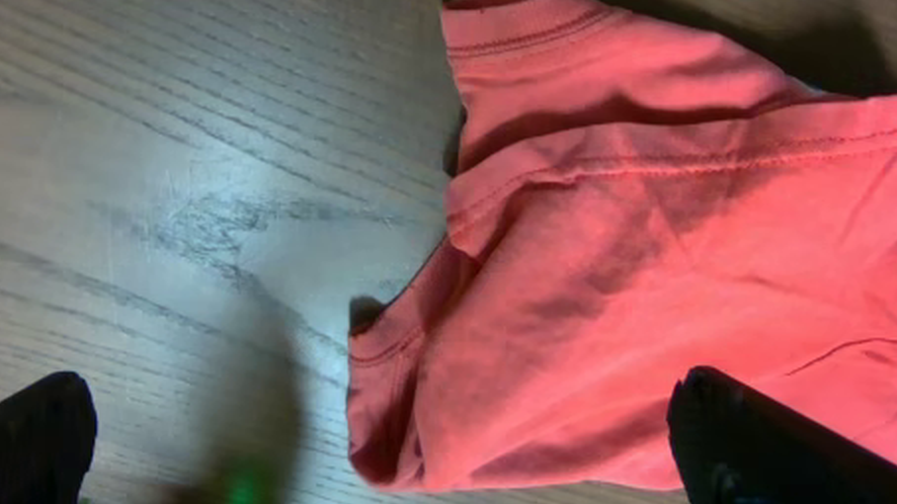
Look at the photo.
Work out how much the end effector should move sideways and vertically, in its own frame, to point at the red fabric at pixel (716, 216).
right 118 mm, down 40 mm
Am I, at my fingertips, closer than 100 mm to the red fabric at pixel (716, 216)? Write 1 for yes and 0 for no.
0
